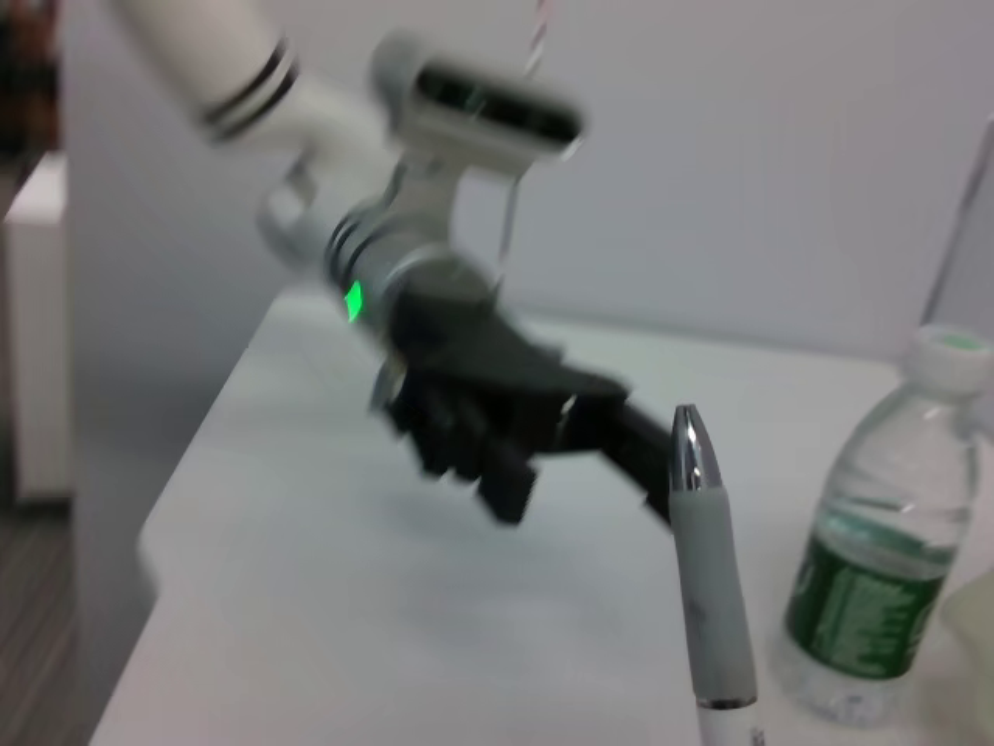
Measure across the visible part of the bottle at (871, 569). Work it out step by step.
True size ≈ 18.6 cm
Edge pixels: (815, 713), (965, 330)
Size in pixels = √((965 − 815)² + (713 − 330)²) = 411 px
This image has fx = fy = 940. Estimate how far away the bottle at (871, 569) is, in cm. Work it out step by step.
Depth = focal length × true size ÷ size in pixels = 940 × 18.6 ÷ 411 = 42.5 cm
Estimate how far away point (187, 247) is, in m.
0.851
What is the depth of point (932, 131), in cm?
81.2
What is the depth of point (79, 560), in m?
0.983
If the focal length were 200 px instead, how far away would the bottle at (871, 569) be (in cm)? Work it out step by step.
Depth = focal length × true size ÷ size in pixels = 200 × 18.6 ÷ 411 = 9.1 cm
